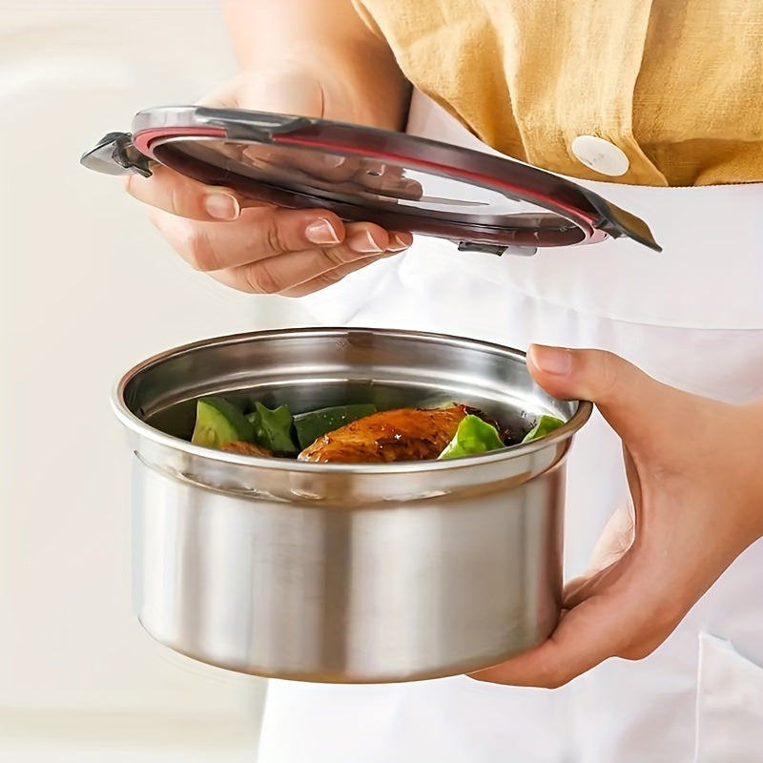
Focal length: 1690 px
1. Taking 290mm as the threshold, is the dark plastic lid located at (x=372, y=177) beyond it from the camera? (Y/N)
Y
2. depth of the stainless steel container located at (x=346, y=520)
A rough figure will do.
about 553mm
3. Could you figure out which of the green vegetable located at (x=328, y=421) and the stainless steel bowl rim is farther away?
the green vegetable
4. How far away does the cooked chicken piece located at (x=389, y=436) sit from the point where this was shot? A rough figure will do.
about 641mm
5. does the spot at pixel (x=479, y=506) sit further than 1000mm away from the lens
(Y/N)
N
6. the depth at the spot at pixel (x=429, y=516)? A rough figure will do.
about 559mm
